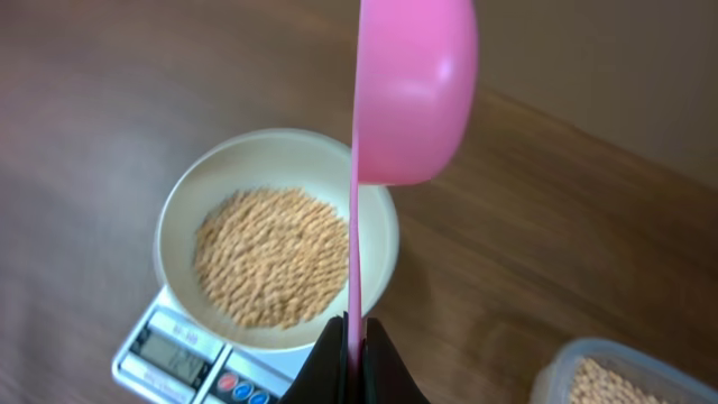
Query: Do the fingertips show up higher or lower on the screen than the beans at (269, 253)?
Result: Lower
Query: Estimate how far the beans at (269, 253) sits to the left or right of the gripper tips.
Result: 7.1cm to the left
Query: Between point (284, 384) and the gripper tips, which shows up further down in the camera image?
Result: Point (284, 384)
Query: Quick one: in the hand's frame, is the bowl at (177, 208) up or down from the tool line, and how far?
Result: 4.6cm down
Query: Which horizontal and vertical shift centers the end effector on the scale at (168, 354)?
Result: 15.2cm to the left, 16.3cm down
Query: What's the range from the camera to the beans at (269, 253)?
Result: 29.9cm
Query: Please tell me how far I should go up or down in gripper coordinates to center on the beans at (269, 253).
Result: 9.2cm down
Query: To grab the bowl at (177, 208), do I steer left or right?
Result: Left
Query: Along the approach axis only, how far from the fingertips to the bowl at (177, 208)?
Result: 17.1cm
